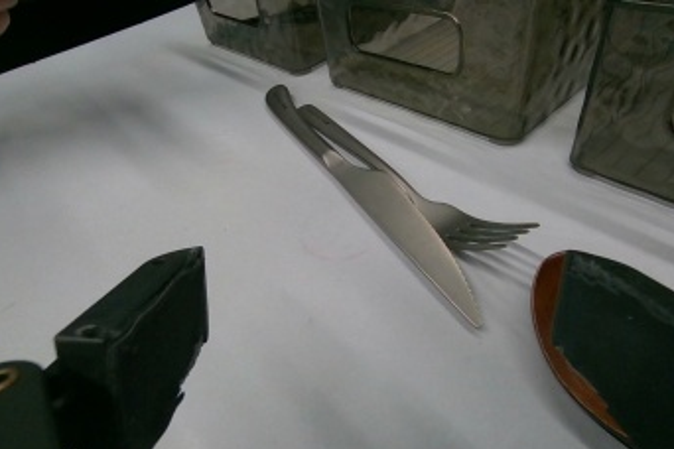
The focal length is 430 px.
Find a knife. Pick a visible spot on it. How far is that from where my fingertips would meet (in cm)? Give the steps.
Where the fingertips would meet: pixel (370, 261), depth ≈ 11.2 cm
Knife: pixel (369, 186), depth ≈ 21.5 cm
Forward = object depth − fingertip depth = 21.5 − 11.2 = 10.3 cm
Right of the fingertips ≈ 0.8 cm
Down from the fingertips ≈ -3.2 cm
Distance = √(forward² + right² + down²) = √(10.3² + 0.8² + (-3.2)²) = 10.8 cm
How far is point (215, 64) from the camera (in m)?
0.38
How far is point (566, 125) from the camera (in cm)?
23.0
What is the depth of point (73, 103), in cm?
37.4
